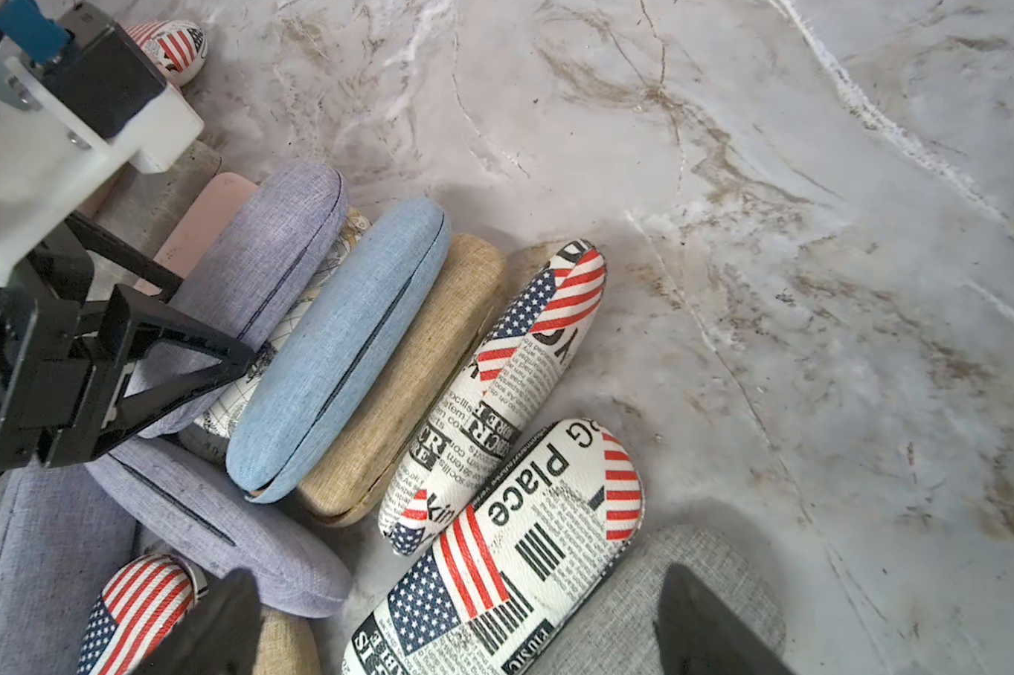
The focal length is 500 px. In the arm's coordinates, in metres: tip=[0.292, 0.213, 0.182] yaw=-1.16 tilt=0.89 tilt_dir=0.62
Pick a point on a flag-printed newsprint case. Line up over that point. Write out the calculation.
Flag-printed newsprint case: pixel (489, 600)
Spot straight below the gripper: (536, 562)
Offset right in the image ≈ -0.022 m
Offset up in the image ≈ -0.015 m
Image right, in the arm's axes = (cos(yaw), sin(yaw)) = (cos(-1.16), sin(-1.16)) = (0.399, -0.917)
Image up, in the arm's axes = (-sin(yaw), cos(yaw)) = (0.917, 0.399)
Move = offset right × image right + offset up × image up = -0.022 × (0.399, -0.917) + (-0.015) × (0.917, 0.399) = (-0.023, 0.014) m
Target = tip + move = (0.292, 0.213) + (-0.023, 0.014) = (0.269, 0.227) m
Distance to move = √((-0.023)² + 0.014²) = 0.027 m
Already lined up (within 0.02 m)? 0.027 ≥ 0.02, so no
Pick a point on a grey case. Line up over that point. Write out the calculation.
Grey case: pixel (605, 637)
Spot straight below the gripper: (536, 562)
Offset right in the image ≈ 0.025 m
Offset up in the image ≈ -0.025 m
Image right, in the arm's axes = (cos(yaw), sin(yaw)) = (cos(-1.16), sin(-1.16)) = (0.399, -0.917)
Image up, in the arm's axes = (-sin(yaw), cos(yaw)) = (0.917, 0.399)
Move = offset right × image right + offset up × image up = 0.025 × (0.399, -0.917) + (-0.025) × (0.917, 0.399) = (-0.013, -0.033) m
Target = tip + move = (0.292, 0.213) + (-0.013, -0.033) = (0.279, 0.180) m
Distance to move = √((-0.013)² + (-0.033)²) = 0.035 m
Already lined up (within 0.02 m)? 0.035 ≥ 0.02, so no
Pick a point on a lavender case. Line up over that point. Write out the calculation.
Lavender case: pixel (280, 228)
Spot straight below the gripper: (536, 562)
Offset right in the image ≈ -0.111 m
Offset up in the image ≈ 0.136 m
Image right, in the arm's axes = (cos(yaw), sin(yaw)) = (cos(-1.16), sin(-1.16)) = (0.399, -0.917)
Image up, in the arm's axes = (-sin(yaw), cos(yaw)) = (0.917, 0.399)
Move = offset right × image right + offset up × image up = -0.111 × (0.399, -0.917) + 0.136 × (0.917, 0.399) = (0.080, 0.156) m
Target = tip + move = (0.292, 0.213) + (0.080, 0.156) = (0.372, 0.369) m
Distance to move = √(0.080² + 0.156²) = 0.175 m
Already lined up (within 0.02 m)? 0.175 ≥ 0.02, so no
